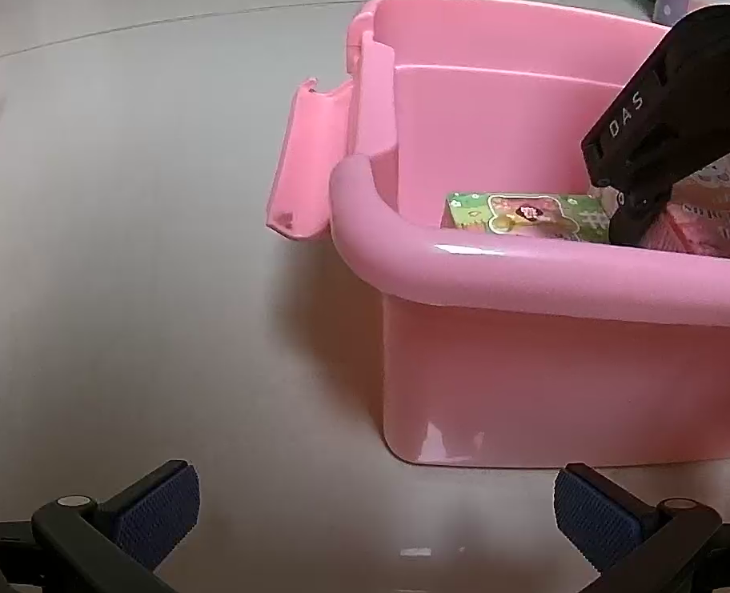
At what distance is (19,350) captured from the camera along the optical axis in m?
0.307

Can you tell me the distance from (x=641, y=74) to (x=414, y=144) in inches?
5.60

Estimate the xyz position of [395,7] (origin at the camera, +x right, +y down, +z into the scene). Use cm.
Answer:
(1.3, -13.5, 25.5)

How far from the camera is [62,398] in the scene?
0.288 m

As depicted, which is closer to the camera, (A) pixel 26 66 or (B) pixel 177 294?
(B) pixel 177 294

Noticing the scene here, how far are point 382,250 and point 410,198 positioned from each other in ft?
0.614

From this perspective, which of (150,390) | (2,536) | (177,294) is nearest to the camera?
(2,536)

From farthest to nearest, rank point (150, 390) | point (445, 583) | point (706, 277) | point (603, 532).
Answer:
point (150, 390)
point (445, 583)
point (706, 277)
point (603, 532)

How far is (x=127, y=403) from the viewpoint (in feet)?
0.946

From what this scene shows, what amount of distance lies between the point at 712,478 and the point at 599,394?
129 mm

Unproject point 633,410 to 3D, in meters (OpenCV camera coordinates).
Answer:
(0.107, 0.045, 0.217)

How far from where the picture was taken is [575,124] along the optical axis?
0.297 m

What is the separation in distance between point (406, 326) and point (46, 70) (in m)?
0.571

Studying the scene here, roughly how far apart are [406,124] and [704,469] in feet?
0.792

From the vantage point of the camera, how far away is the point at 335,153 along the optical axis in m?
0.216

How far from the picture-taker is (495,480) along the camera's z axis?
268 millimetres

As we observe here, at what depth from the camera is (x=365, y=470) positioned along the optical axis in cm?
27.0

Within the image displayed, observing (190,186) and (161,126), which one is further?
(161,126)

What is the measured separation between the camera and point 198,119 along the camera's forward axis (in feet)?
1.532

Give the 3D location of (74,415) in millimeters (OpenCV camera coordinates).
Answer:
(-153, 61, 282)

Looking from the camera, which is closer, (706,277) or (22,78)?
(706,277)

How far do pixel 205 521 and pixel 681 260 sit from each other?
22.0 cm

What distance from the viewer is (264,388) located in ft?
0.979
